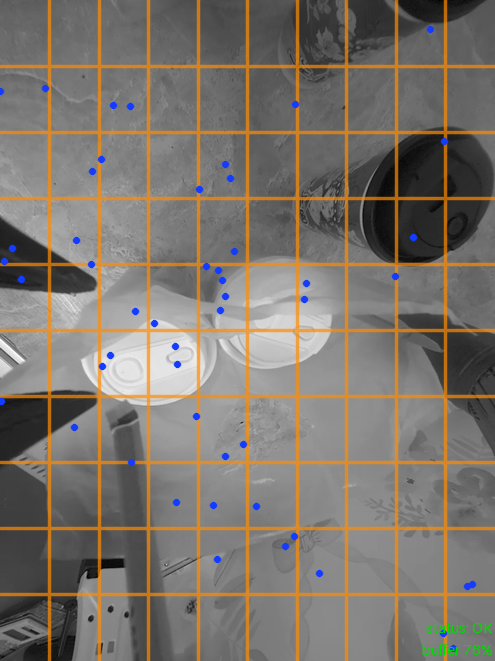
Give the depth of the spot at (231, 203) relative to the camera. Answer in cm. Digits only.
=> 33.0
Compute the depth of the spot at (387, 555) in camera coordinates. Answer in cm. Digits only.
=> 48.2
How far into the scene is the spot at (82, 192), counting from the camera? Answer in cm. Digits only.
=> 29.3
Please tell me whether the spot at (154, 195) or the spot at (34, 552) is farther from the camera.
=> spot at (34, 552)
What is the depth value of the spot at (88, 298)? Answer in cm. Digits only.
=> 33.2
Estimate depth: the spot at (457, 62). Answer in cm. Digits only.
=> 33.2
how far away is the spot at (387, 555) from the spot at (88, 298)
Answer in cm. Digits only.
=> 62.8
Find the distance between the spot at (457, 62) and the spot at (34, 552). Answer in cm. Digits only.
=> 91.8
